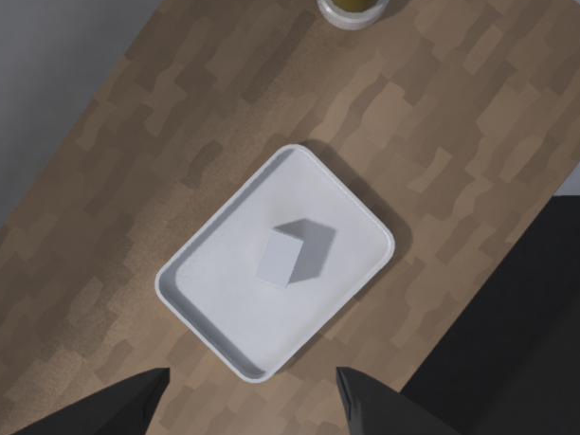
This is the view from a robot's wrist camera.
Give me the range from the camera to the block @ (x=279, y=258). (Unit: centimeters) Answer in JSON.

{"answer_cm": 40.6}

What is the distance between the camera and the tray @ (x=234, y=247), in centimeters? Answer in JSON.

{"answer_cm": 43.0}

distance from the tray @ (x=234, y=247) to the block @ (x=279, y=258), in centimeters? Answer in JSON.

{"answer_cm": 6.3}

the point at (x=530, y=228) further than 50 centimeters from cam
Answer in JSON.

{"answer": true}

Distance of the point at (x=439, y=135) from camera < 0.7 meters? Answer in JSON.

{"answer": true}

